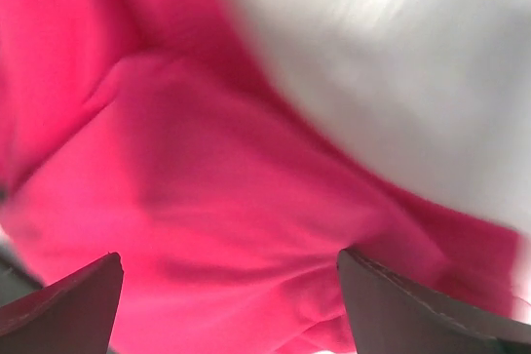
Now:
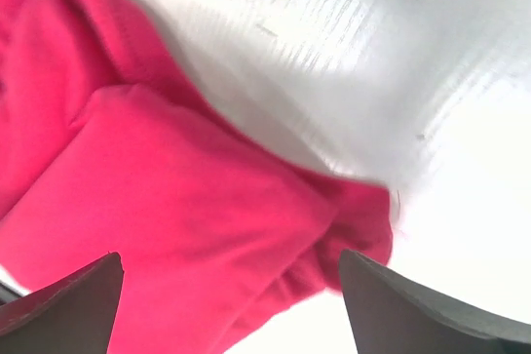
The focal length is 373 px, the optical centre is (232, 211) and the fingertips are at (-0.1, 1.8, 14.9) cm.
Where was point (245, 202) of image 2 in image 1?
[315, 223]
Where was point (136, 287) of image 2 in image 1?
[165, 298]
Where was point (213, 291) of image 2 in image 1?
[258, 314]
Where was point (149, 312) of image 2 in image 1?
[179, 326]
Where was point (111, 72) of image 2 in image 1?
[139, 33]
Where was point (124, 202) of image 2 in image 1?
[152, 203]
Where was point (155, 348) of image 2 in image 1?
out of view
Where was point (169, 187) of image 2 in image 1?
[212, 195]
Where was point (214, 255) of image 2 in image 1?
[266, 276]
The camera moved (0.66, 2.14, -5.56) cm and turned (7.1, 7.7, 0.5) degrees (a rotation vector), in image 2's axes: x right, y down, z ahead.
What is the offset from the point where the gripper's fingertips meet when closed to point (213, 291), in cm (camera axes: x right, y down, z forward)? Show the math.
Match in image 1: (258, 314)
Lens distortion: small
Without the rotation = (258, 314) rotated by (-7.1, -7.7, -0.5) degrees = (209, 366)
Shift in y = 366 - 291 = 75 px
Pixels from centre = 366 - 211 = 155 px
Depth = (focal length × move down - pixels from centre × move ahead) / shift = (373 × 2.14 - 155 × (-5.56)) / 75 = (798.22 - (-861.8)) / 75 = 1660.02 / 75 = 22.1 cm
Right of the camera = (x - centre x) × depth / focal length = (213 - 232) × 22.1 / 373 = -1.1 cm
Down from the camera = (y - centre y) × depth / focal length = (291 - 211) × 22.1 / 373 = 4.7 cm
From the fingertips = (right, down, depth) - fingertips = (-1.1, 4.7, 22.1) - (-0.1, 1.8, 14.9) = (-1.0, 2.9, 7.2) cm
Between the fingers? no
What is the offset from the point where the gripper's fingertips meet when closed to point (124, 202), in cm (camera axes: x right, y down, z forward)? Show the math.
Match in image 1: (152, 203)
Lens distortion: small
Without the rotation = (152, 203) rotated by (-7.1, -7.7, -0.5) degrees = (97, 251)
Shift in y = 251 - 202 = 49 px
Pixels from centre = 251 - 211 = 40 px
Depth = (focal length × move down - pixels from centre × move ahead) / shift = (373 × 2.14 - 40 × (-5.56)) / 49 = (798.22 - (-222.4)) / 49 = 1020.62 / 49 = 20.8 cm
Right of the camera = (x - centre x) × depth / focal length = (124 - 232) × 20.8 / 373 = -6.0 cm
Down from the camera = (y - centre y) × depth / focal length = (202 - 211) × 20.8 / 373 = -0.5 cm
From the fingertips = (right, down, depth) - fingertips = (-6.0, -0.5, 20.8) - (-0.1, 1.8, 14.9) = (-5.9, -2.3, 5.9) cm
Between the fingers? no
